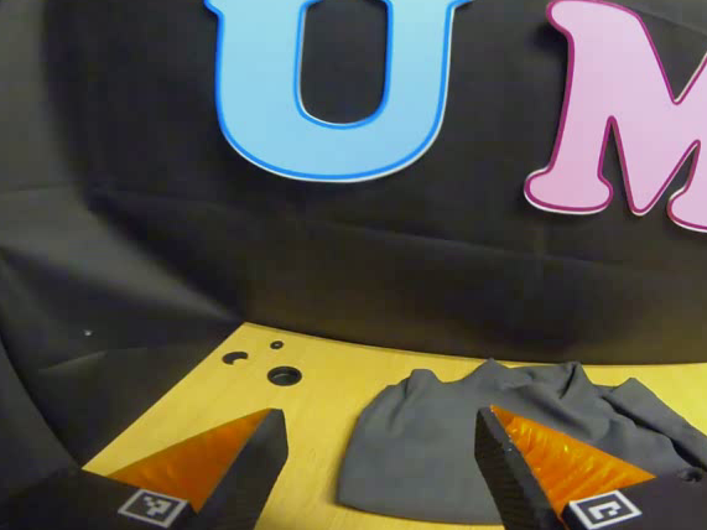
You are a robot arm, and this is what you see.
- distance camera the dark grey collared shirt seen at x=447, y=448
(in inches)
- 16.6 in
- Straight-line distance, the surface at x=649, y=83 to the dark grey collared shirt seen at x=447, y=448? (in inches)
- 21.9 in
- Is it the case that the surface at x=481, y=343 is closer to the camera than the surface at x=224, y=416? Reply YES or NO.
- NO
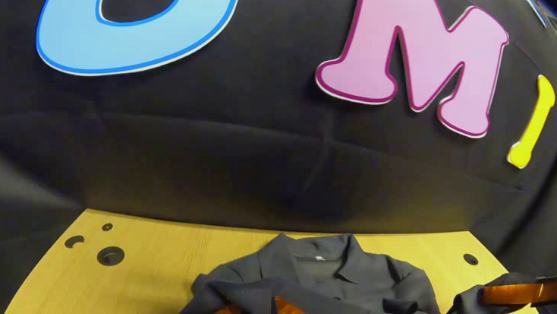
- distance camera the yellow table seen at x=81, y=308
(in inches)
- 7.6 in
- Straight-line distance, the surface at x=382, y=274 to the yellow table seen at x=81, y=308? (in inches)
- 20.3 in
- Is it the case that the grey button shirt seen at x=342, y=277 is closer to the camera than the surface at x=129, y=114? Reply YES or NO.
- NO
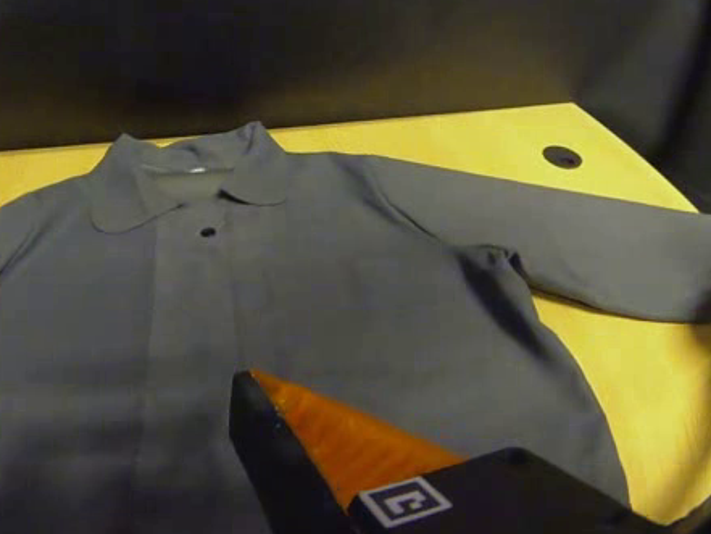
- distance camera the surface at x=160, y=344
(in inches)
- 13.5 in
- Straight-line distance, the surface at x=363, y=157 to the surface at x=515, y=113? (in inches)
- 12.2 in
- Is it the case that the surface at x=363, y=157 is closer to the camera than the surface at x=515, y=113? Reply YES or NO.
- YES
